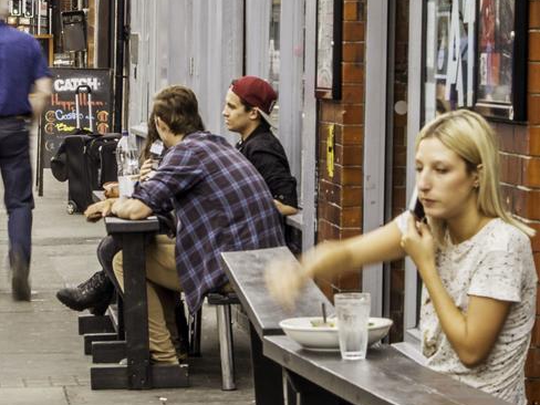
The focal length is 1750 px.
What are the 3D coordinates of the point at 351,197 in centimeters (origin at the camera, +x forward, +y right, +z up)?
(772, 36, 2)

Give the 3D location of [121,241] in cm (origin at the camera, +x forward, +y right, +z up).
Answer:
(811, -69, -18)

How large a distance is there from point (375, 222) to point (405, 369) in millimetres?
3844

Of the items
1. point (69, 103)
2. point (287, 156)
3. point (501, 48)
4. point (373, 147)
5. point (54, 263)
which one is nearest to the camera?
point (501, 48)

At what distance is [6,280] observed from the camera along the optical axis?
38.9ft

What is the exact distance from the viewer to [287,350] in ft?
13.3

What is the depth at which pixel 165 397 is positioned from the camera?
25.9 ft

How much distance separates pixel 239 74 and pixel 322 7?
3941 mm

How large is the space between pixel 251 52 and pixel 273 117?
3.63 ft

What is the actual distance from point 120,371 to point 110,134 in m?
8.12

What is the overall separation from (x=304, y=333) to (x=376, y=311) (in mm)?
3640

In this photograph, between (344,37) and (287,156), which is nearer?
(344,37)

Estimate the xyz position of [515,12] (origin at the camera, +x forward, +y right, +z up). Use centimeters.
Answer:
(496, 69, 54)

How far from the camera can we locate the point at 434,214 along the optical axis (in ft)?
14.1

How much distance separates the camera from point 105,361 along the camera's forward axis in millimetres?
8537

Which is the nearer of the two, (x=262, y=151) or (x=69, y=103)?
(x=262, y=151)

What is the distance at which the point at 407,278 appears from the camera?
7.03 metres

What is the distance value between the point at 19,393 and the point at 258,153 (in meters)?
1.70

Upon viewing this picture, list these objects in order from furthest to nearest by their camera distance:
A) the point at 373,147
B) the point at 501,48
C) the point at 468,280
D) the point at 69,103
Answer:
the point at 69,103, the point at 373,147, the point at 501,48, the point at 468,280

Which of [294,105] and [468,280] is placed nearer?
[468,280]

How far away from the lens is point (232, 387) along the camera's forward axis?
319 inches

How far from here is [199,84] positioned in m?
13.5

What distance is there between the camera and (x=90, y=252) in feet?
44.5
